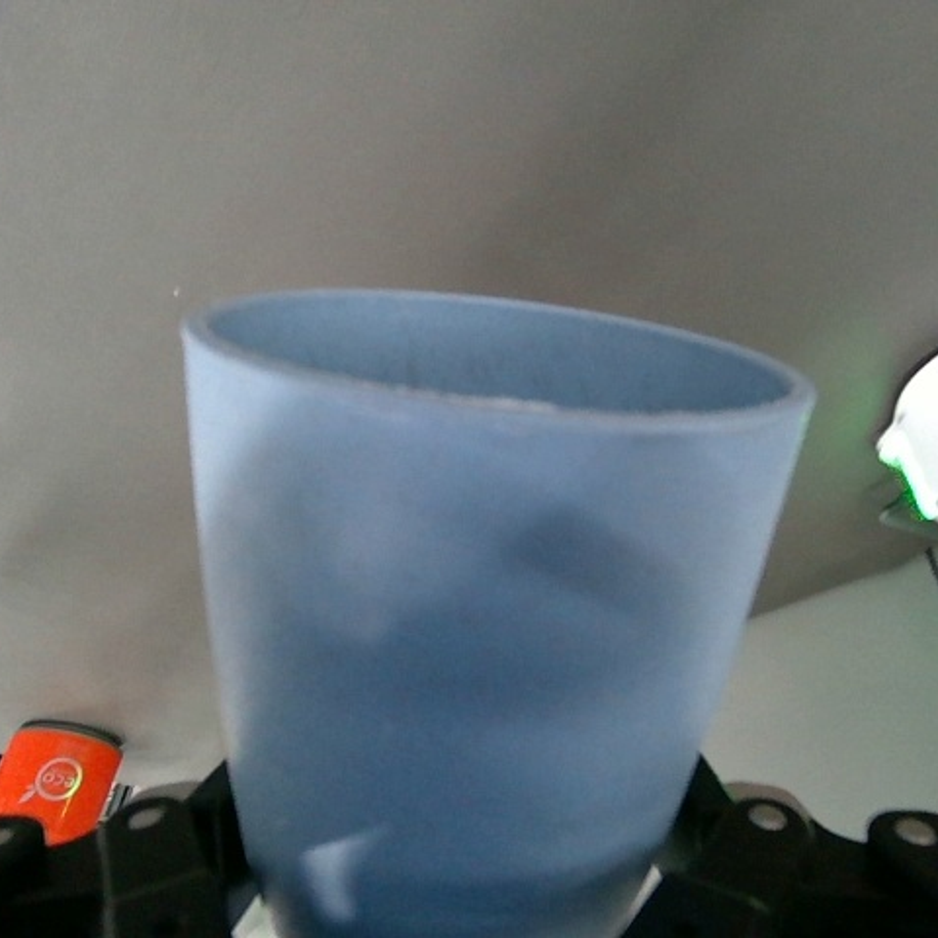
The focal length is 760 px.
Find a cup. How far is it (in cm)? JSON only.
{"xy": [483, 626], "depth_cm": 8.2}
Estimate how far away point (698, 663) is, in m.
0.097
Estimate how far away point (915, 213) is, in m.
0.470
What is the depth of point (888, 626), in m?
0.779
